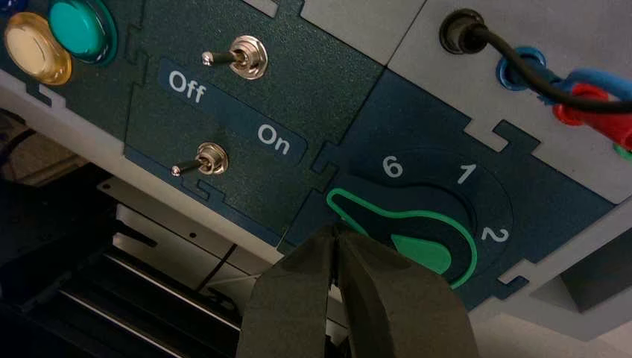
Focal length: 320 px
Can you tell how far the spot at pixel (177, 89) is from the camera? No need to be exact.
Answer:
6 inches
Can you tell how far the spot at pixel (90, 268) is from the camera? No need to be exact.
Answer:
13 inches
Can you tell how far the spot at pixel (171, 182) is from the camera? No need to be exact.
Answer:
7 inches
